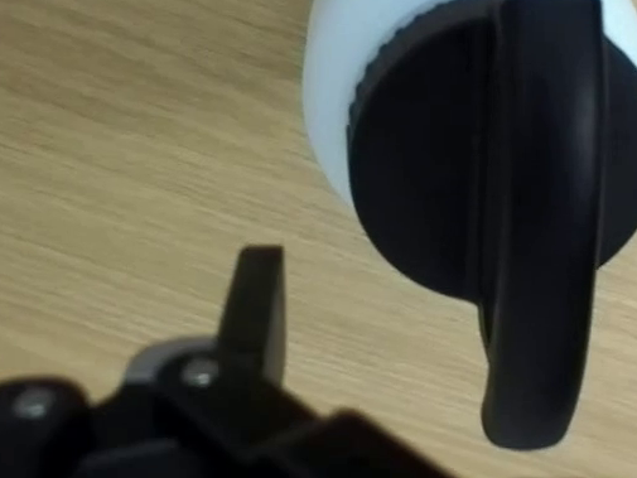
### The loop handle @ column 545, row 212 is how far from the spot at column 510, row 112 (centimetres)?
1.7 centimetres

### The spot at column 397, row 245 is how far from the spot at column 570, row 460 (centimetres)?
38.8 centimetres

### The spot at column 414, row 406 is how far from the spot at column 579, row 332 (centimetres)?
37.0 centimetres

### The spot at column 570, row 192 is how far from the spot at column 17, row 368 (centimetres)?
42.3 centimetres

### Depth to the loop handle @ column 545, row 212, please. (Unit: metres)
0.147 metres

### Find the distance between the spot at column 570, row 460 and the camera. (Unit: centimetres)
54.1 centimetres

